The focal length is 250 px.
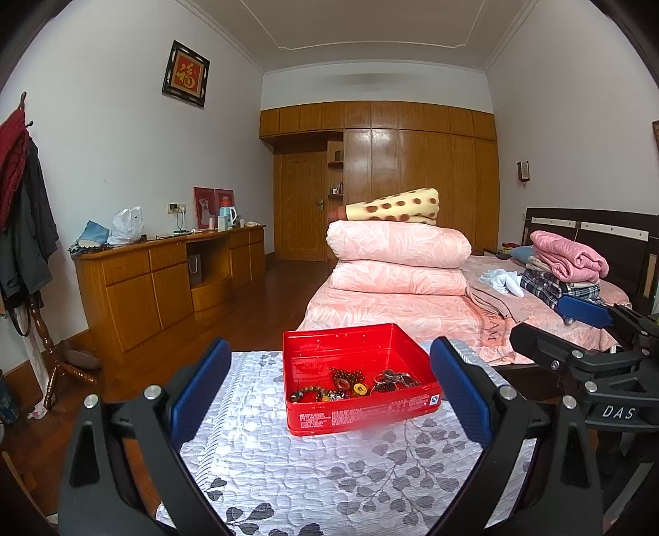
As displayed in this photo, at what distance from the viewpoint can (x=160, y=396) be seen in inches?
2.48

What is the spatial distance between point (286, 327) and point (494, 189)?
341.3 cm

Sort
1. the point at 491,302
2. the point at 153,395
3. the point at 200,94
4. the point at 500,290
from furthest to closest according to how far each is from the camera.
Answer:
the point at 200,94 → the point at 500,290 → the point at 491,302 → the point at 153,395

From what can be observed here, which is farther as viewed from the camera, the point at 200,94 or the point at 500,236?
the point at 500,236

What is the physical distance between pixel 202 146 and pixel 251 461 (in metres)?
2.955

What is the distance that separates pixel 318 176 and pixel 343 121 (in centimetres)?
105.3

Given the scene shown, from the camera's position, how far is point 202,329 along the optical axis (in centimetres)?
162.4

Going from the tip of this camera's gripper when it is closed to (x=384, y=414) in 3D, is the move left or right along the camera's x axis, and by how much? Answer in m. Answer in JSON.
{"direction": "right", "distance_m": 0.080}

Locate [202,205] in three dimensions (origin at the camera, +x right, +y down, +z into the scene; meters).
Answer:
(-1.418, -0.717, 2.457)

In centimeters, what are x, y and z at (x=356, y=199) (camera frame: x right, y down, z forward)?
(35.0, -102.1, 351.3)

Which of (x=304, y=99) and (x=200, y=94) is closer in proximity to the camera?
(x=200, y=94)

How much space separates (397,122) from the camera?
314.4 centimetres

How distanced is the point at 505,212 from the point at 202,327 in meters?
3.831

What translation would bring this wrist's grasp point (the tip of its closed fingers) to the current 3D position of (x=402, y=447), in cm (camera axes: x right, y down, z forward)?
(10.1, 21.5, 15.7)

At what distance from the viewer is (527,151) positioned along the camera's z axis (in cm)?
211.9

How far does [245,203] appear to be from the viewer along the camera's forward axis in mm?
3405

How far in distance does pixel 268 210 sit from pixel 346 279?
3408 millimetres

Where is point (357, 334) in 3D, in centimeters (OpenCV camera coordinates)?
(5.8, 14.0, 54.7)

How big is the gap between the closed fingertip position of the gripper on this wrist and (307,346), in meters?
0.421

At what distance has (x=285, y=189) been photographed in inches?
165.96

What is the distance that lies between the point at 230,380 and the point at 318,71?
4393 millimetres

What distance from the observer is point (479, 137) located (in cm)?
293.2

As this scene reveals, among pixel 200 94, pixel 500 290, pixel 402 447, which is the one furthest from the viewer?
pixel 200 94

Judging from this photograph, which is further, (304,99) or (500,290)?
(304,99)

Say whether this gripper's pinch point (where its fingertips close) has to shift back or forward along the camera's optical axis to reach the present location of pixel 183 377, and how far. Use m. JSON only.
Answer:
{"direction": "back", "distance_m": 0.053}

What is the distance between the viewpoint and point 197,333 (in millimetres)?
1559

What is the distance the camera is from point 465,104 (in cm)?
287.5
